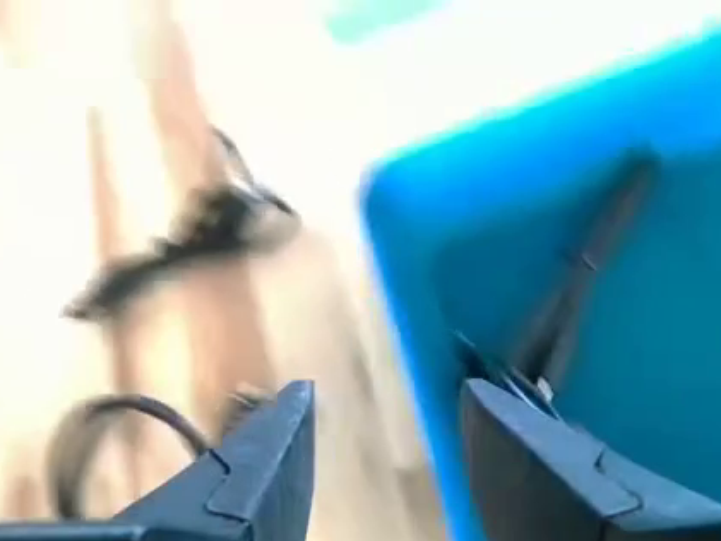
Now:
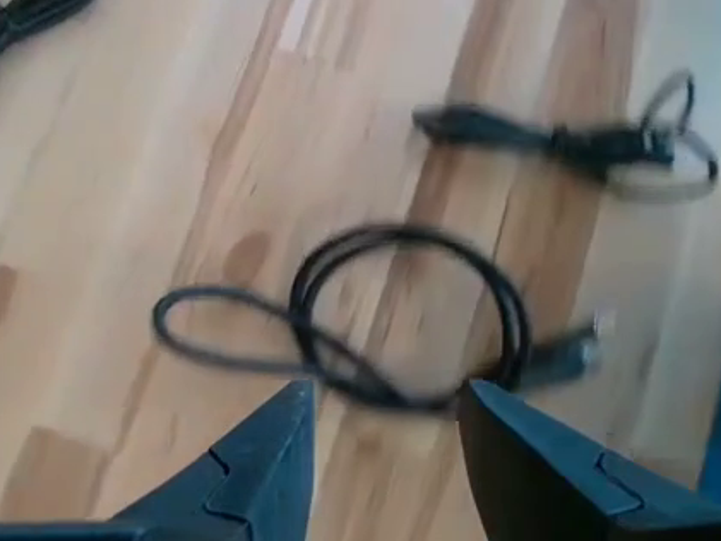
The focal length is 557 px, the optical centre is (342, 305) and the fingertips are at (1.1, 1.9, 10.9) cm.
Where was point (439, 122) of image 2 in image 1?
[93, 300]
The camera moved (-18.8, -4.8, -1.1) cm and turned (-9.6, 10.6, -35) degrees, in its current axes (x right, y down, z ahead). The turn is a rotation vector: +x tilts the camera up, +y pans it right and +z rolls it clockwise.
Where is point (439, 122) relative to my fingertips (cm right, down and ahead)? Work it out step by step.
Same point in image 1: (93, 300)
Lens distortion: small
With the camera's turn undone = (93, 300) rotated by (9.6, -10.6, 35) degrees = (37, 8)
Disparity in x = 37 − 439 = -402 px
Pixels from centre = 37 − 342 = -305 px
Depth = (focal length × move right − pixels from centre × move ahead) / disparity = (557 × (-18.8) − (-305) × (-1.1)) / (-402) = (-10471.6 − 335.5) / (-402) = -10807.1 / (-402) = 26.9 cm
Right of the camera = (x − centre x) × depth / focal length = (439 − 342) × 26.9 / 557 = 4.7 cm
Down from the camera = (y − centre y) × depth / focal length = (122 − 305) × 26.9 / 557 = -8.8 cm
Offset = (right, down, depth) − fingertips = (4.7, -8.8, 26.9) − (1.1, 1.9, 10.9) = (3.6, -10.7, 16.0) cm
Would the fingertips close on that exact spot? no
